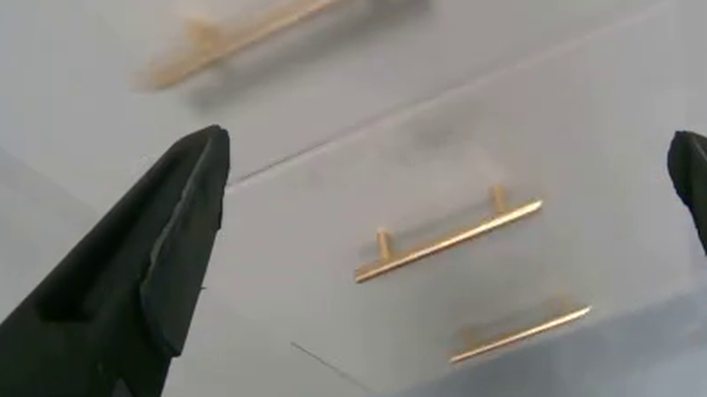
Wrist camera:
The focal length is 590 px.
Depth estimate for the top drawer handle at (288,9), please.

About 30.4 centimetres from the camera.

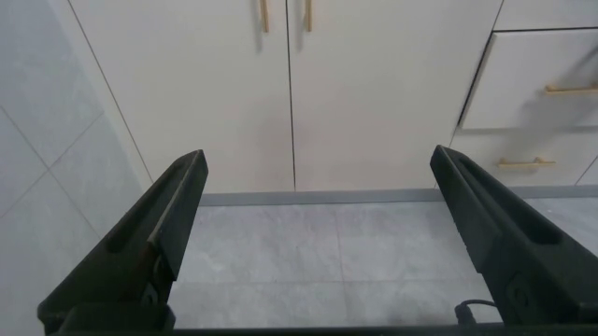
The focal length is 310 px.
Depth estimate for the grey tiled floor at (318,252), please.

About 84.9 centimetres from the camera.

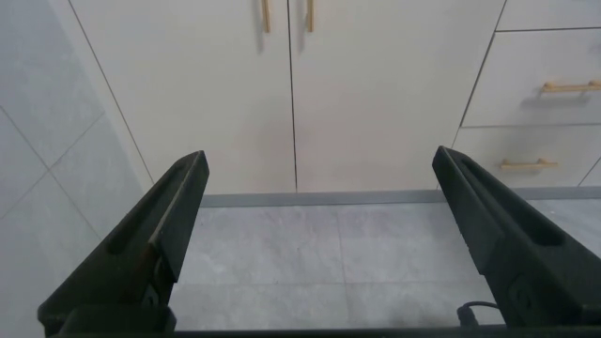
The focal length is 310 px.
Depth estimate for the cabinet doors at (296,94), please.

About 66.9 centimetres from the camera.

